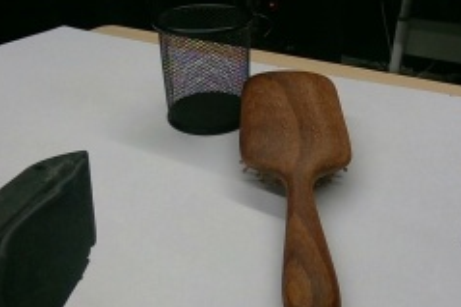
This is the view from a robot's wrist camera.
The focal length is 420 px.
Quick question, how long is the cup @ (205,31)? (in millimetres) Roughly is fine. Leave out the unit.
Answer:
127
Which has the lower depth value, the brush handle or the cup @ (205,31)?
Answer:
brush handle
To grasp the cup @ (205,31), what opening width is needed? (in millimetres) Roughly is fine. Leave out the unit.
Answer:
75
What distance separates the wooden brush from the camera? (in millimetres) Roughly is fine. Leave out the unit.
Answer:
294
